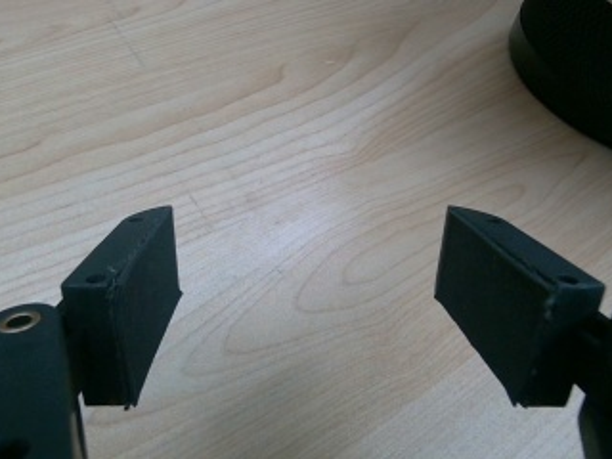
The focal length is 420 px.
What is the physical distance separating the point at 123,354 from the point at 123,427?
0.065m

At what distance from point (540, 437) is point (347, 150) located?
134 millimetres

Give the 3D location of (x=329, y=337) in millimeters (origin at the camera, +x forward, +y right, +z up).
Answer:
(146, 8, -38)

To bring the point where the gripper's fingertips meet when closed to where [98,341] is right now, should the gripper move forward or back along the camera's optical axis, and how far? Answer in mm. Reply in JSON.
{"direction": "back", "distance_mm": 44}

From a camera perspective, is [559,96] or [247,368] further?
[559,96]

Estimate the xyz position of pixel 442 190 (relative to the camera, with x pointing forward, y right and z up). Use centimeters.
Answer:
(19.3, 6.2, 1.8)

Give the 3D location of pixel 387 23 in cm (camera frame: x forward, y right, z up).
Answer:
(27.6, 5.3, 13.5)

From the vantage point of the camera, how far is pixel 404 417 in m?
0.134

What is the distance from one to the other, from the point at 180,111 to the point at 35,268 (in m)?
0.101

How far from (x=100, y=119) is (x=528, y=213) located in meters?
0.204

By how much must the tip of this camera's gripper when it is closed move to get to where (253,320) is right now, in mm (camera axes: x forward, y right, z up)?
(31, -20, -24)

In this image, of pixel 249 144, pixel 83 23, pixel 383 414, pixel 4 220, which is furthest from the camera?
pixel 83 23

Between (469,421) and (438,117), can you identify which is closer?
(469,421)

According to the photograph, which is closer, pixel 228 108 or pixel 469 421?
pixel 469 421

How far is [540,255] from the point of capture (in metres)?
0.083

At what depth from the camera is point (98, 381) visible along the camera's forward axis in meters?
0.072

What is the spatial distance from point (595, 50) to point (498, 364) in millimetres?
201

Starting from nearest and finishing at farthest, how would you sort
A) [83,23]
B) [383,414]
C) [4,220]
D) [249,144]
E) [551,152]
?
[383,414]
[4,220]
[249,144]
[551,152]
[83,23]

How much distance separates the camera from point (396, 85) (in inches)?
9.31

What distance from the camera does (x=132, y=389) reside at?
0.075 meters

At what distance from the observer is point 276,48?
245 millimetres

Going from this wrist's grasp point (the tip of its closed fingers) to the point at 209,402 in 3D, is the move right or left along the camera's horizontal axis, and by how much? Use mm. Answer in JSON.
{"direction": "left", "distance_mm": 31}

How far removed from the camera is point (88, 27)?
238mm

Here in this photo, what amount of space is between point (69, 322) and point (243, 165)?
127 millimetres

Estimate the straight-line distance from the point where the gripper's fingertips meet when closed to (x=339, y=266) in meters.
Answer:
0.051

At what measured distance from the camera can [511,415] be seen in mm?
139

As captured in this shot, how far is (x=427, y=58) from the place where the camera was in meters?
0.256
